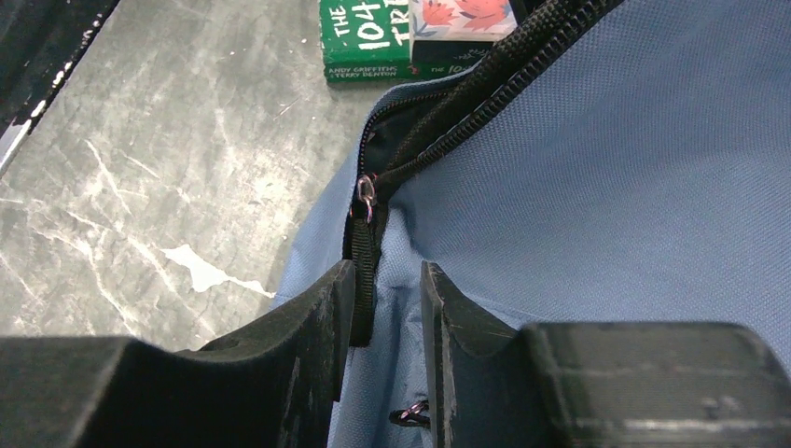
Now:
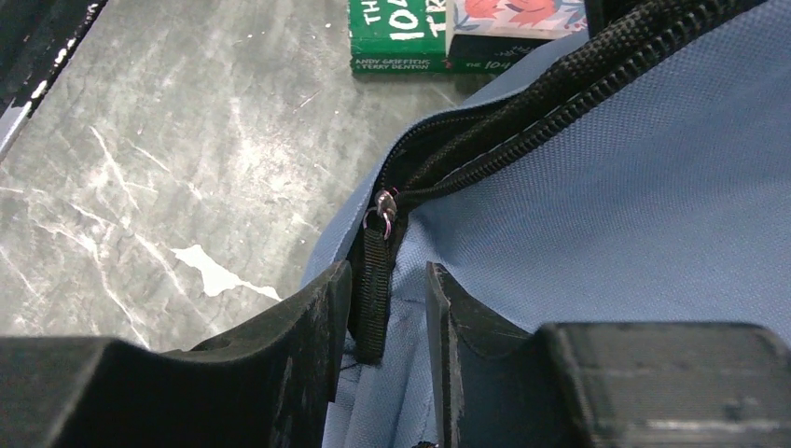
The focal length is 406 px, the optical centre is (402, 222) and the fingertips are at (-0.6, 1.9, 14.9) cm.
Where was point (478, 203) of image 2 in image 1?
[446, 184]
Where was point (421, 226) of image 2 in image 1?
[399, 212]
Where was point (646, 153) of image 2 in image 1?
[587, 127]
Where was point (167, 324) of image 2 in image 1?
[158, 319]
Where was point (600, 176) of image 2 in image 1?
[550, 153]
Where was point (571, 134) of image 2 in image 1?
[516, 111]
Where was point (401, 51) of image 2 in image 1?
[370, 60]
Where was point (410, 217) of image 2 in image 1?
[390, 204]
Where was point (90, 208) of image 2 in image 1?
[85, 215]
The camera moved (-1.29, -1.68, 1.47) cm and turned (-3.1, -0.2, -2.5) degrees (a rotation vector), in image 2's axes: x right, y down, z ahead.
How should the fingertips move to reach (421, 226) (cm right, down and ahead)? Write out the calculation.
In image 1: (399, 212)
Lens distortion: small
Corrected for the turn = (399, 212) rotated by (3.1, 0.2, 2.5) degrees = (401, 190)
Shift in y = 190 - 226 = -36 px
Pixels from centre = 190 - 222 = -32 px
Depth = (focal length × move down - pixels from centre × move ahead) / shift = (406 × (-1.68) - (-32) × 1.47) / (-36) = (-682.08 - (-47.04)) / (-36) = -635.04 / (-36) = 17.6 cm
Right of the camera = (x - centre x) × depth / focal length = (421 - 402) × 17.6 / 406 = 0.8 cm
Down from the camera = (y - centre y) × depth / focal length = (226 - 222) × 17.6 / 406 = 0.2 cm
From the fingertips = (right, down, depth) - fingertips = (0.8, 0.2, 17.6) - (-0.6, 1.9, 14.9) = (1.4, -1.7, 2.7) cm
Between the fingers? no
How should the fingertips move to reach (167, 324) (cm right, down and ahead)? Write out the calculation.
In image 1: (158, 319)
Lens distortion: small
Corrected for the turn = (158, 319) rotated by (3.1, 0.2, 2.5) degrees = (159, 285)
Shift in y = 285 - 324 = -39 px
Pixels from centre = 285 - 222 = 63 px
Depth = (focal length × move down - pixels from centre × move ahead) / shift = (406 × (-1.68) - 63 × 1.47) / (-39) = (-682.08 - 92.61) / (-39) = -774.69 / (-39) = 19.9 cm
Right of the camera ≈ -11.7 cm
Down from the camera ≈ 5.1 cm
From the fingertips = (right, down, depth) - fingertips = (-11.7, 5.1, 19.9) - (-0.6, 1.9, 14.9) = (-11.1, 3.2, 5.0) cm
Between the fingers? no
